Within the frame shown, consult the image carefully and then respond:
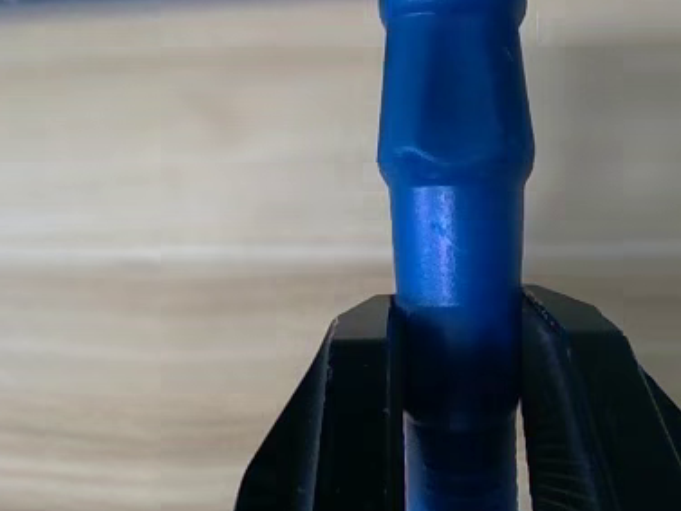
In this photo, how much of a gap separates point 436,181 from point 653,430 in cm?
3.9

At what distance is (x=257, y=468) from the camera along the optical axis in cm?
6.9

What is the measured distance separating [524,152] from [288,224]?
12.1cm

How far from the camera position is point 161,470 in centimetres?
18.1

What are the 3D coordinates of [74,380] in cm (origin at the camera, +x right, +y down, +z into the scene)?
(-7.1, 3.4, 19.7)

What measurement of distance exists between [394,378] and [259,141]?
0.492ft

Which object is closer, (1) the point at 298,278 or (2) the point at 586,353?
(2) the point at 586,353

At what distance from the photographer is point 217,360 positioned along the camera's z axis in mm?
191

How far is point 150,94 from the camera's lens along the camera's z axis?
0.24m

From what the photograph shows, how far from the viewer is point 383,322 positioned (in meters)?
0.09

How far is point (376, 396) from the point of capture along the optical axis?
0.240ft

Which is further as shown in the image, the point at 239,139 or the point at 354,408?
the point at 239,139

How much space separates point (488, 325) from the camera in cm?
9.1

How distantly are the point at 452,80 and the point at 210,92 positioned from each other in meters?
0.15

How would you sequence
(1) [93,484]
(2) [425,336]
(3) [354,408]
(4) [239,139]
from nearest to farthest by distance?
(3) [354,408] → (2) [425,336] → (1) [93,484] → (4) [239,139]

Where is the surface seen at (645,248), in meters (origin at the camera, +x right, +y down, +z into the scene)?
(0.078, -0.002, 0.176)

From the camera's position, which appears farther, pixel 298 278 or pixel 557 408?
pixel 298 278

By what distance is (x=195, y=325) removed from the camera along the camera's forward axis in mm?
197

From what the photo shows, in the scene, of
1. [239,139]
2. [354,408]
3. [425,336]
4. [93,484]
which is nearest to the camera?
[354,408]

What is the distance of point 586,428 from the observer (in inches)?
2.63

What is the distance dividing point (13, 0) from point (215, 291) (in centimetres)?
16.3

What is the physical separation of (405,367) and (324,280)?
0.10 metres

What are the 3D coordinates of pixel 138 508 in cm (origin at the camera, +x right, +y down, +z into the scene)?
(-5.0, 6.2, 17.8)
